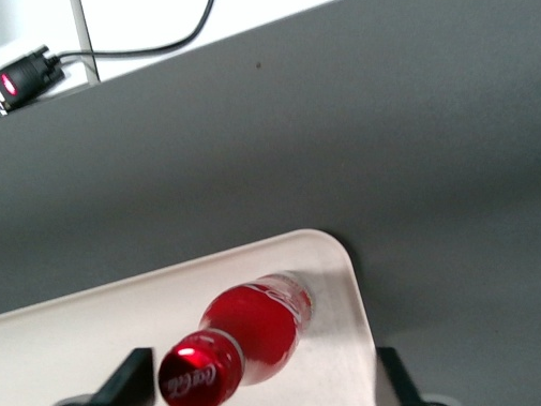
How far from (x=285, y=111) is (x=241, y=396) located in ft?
0.761

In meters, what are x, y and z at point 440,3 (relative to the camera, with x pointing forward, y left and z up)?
(0.330, -0.137, 0.160)

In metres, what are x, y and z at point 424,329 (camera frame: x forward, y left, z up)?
(0.304, -0.117, -0.096)

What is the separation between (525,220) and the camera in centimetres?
30.0

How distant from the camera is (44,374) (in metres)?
0.352

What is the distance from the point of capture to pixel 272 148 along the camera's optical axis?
1.115 feet

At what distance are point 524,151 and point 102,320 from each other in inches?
14.35

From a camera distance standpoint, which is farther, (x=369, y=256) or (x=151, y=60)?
(x=151, y=60)

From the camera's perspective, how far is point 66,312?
13.97 inches

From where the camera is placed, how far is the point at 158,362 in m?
0.338

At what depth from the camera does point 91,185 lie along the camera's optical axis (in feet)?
1.193

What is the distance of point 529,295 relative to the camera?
0.294m

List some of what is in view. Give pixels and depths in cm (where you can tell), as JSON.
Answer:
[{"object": "bottle", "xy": [243, 339]}, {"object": "tray", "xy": [33, 351], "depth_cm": 35.6}]

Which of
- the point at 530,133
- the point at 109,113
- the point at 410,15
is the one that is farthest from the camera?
the point at 109,113

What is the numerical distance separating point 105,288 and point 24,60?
223mm

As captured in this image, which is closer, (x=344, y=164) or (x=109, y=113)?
(x=344, y=164)

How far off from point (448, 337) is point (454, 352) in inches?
0.47

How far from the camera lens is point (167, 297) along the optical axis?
1.118 ft
